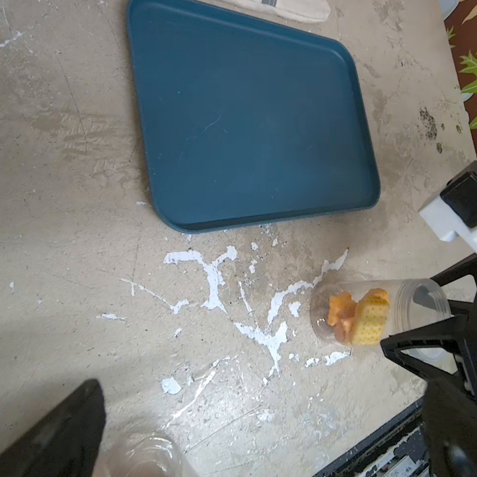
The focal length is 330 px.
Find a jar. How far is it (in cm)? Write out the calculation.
Pixel: (385, 307)
Edge pixels: (310, 316), (448, 307)
Apparent span = √((448 − 310)² + (316 − 307)²) = 138 px
True span ≈ 13.8 cm
Depth = focal length × true span ÷ apparent span = 330 × 13.8 ÷ 138 = 33.0 cm
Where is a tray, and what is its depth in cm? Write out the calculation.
Pixel: (259, 151)
Edge pixels: (240, 13), (270, 222)
Apparent span = √((270 − 240)² + (222 − 13)²) = 211 px
True span ≈ 22.0 cm
Depth = focal length × true span ÷ apparent span = 330 × 22.0 ÷ 211 = 34.4 cm
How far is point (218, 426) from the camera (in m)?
0.283
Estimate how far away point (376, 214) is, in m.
0.449
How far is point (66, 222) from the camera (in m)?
0.247
